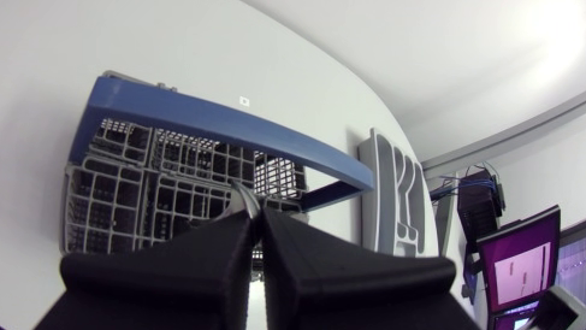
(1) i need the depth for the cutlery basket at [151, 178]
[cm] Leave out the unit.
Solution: 18.0
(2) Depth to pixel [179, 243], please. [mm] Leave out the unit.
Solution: 61
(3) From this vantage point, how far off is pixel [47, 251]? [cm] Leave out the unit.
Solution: 18.2
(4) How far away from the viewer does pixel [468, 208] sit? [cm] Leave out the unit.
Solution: 115.4
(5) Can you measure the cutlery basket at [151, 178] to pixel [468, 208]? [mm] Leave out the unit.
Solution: 1407
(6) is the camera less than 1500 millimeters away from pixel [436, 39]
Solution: Yes.
